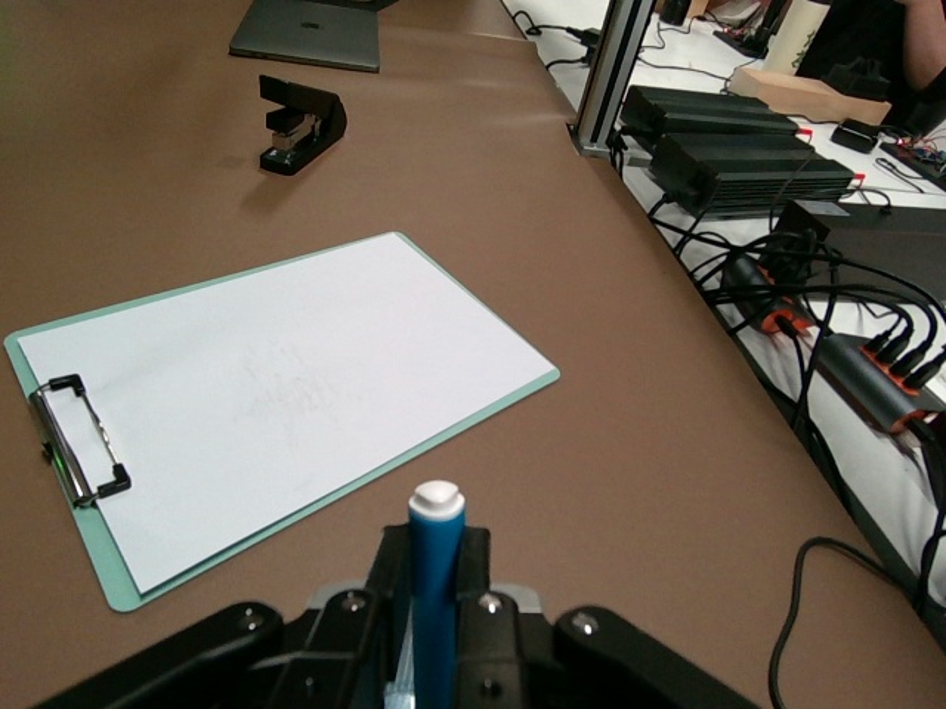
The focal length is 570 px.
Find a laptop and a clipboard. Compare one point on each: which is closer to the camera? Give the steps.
Laptop: at (284, 30), depth ≈ 89.8 cm
Clipboard: at (382, 262), depth ≈ 50.1 cm
Depths: 50.1 < 89.8
Answer: clipboard
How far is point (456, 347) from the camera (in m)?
0.43
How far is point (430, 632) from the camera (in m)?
0.15
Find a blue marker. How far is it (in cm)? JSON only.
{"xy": [438, 505], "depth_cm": 14.3}
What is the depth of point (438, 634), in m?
0.15
